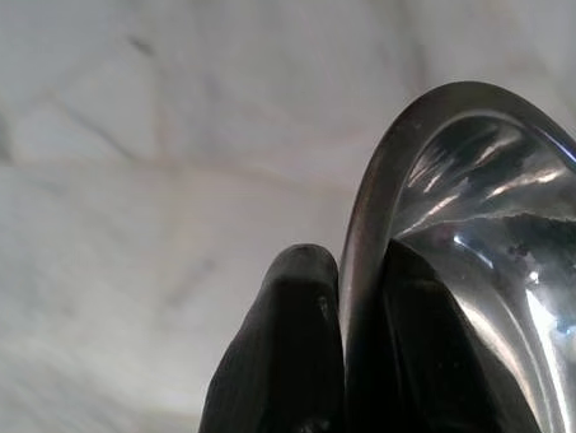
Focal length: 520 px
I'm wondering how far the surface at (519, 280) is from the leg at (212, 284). Leg not found.
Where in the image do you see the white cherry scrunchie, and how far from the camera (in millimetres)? Not visible.
Is there a steel bowl in this image? Return a boolean. True
